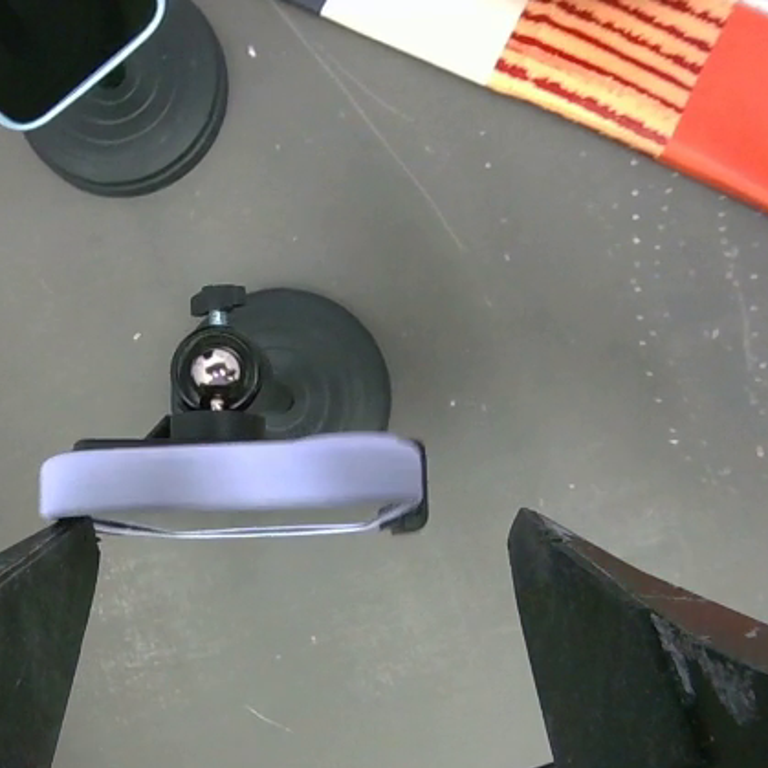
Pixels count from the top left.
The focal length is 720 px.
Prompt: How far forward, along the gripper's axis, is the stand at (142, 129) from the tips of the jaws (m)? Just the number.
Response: 0.27

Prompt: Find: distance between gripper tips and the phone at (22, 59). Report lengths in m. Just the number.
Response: 0.20

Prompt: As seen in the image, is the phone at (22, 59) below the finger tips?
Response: no

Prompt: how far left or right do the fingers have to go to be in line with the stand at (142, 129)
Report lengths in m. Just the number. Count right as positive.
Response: -0.08

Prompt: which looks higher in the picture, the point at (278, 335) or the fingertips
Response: the point at (278, 335)

